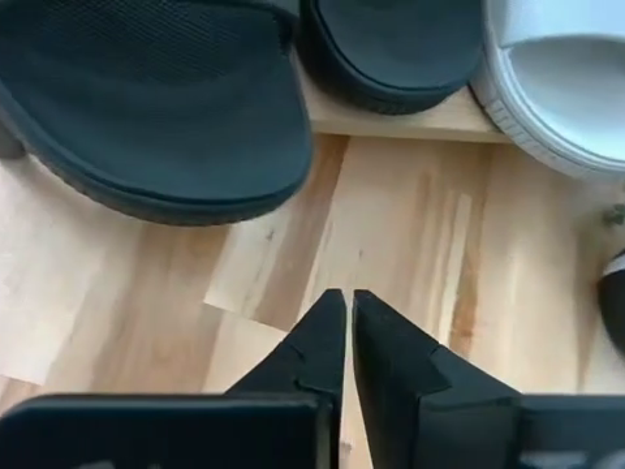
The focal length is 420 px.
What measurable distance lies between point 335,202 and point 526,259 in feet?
0.455

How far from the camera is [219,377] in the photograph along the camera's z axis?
0.597 ft

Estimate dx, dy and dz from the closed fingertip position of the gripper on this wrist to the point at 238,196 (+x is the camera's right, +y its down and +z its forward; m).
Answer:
(-0.034, -0.032, 0.023)

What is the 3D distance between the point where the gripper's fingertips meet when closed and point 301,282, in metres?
0.098

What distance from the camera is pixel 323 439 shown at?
0.115 ft

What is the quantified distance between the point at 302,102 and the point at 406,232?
0.113 m

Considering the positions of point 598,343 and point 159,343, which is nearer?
point 159,343

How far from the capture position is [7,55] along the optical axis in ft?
0.384

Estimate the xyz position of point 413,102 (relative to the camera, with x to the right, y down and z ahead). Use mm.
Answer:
(40, -52, 167)

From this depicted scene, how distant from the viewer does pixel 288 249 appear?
207 mm

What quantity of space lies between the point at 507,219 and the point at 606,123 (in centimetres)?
8.0

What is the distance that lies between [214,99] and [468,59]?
0.111 metres

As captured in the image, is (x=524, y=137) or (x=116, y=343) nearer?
(x=116, y=343)

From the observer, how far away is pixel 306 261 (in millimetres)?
209

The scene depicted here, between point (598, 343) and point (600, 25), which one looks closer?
point (600, 25)

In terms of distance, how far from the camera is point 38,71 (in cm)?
12.0

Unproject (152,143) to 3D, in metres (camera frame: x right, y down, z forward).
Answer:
(-0.048, -0.027, 0.128)

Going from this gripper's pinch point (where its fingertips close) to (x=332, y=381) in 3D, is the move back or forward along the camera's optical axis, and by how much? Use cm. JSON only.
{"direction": "back", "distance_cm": 4.9}

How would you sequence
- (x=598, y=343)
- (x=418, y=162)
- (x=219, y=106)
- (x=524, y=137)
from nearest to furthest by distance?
(x=219, y=106) < (x=524, y=137) < (x=418, y=162) < (x=598, y=343)

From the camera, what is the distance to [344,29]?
0.157 meters

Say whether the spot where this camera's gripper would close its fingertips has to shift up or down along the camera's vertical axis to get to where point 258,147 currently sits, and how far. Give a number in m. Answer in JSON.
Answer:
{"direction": "up", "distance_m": 0.049}

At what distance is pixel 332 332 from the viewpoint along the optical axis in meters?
0.078

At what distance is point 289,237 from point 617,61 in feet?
0.616

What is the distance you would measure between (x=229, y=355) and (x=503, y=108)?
17.1 cm

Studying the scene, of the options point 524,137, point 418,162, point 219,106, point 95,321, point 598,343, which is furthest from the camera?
point 598,343

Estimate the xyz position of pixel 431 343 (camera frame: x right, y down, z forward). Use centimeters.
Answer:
(2.1, 1.9, 7.4)

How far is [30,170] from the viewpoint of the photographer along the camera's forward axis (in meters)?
0.170
